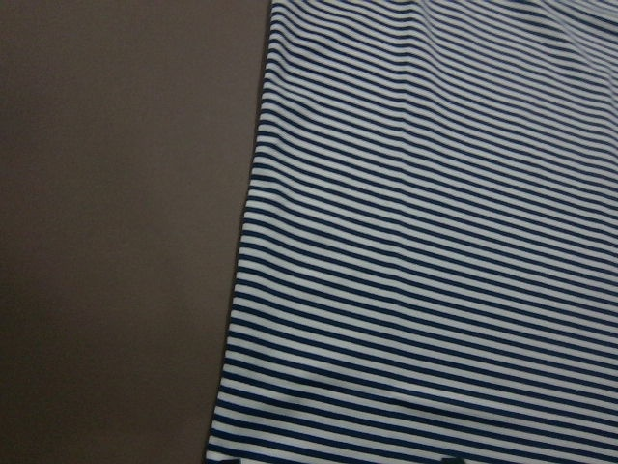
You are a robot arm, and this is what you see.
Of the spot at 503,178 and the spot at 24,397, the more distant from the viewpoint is the spot at 503,178.
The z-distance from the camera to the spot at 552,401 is 0.263 meters.
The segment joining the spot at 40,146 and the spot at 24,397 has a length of 0.115 meters.
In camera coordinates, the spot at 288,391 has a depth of 0.224 meters.
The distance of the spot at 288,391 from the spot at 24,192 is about 0.156 meters.
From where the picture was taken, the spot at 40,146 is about 0.215 meters away.
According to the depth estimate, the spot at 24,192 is 0.207 meters from the camera.
